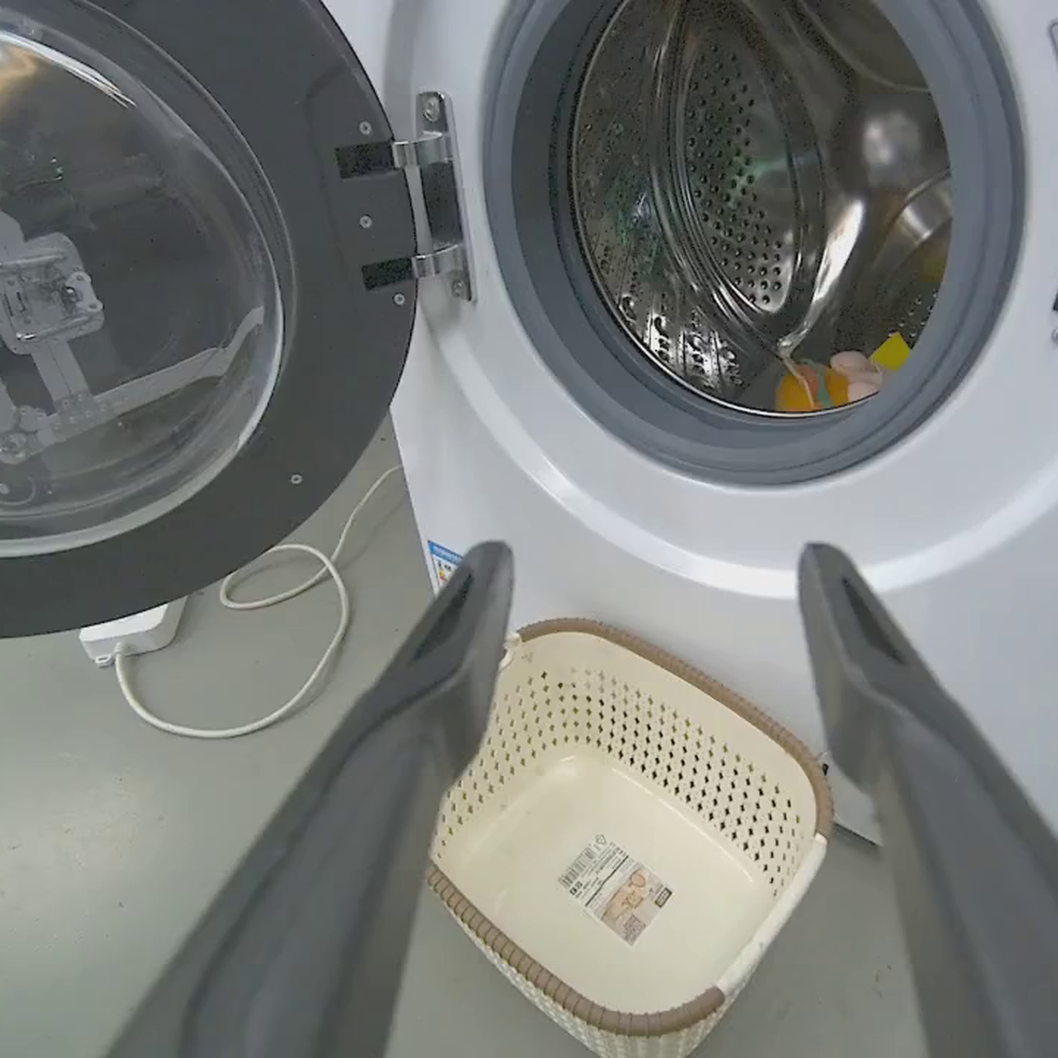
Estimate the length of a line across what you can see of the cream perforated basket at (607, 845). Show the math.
Physical span: about 25.2 cm
Edge pixels: (519, 988), (711, 680)
Apparent span = sqrt((711 - 519)^2 + (988 - 680)^2) = 363 px
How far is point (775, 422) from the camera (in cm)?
51.5
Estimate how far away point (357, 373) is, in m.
0.519
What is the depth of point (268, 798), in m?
0.664
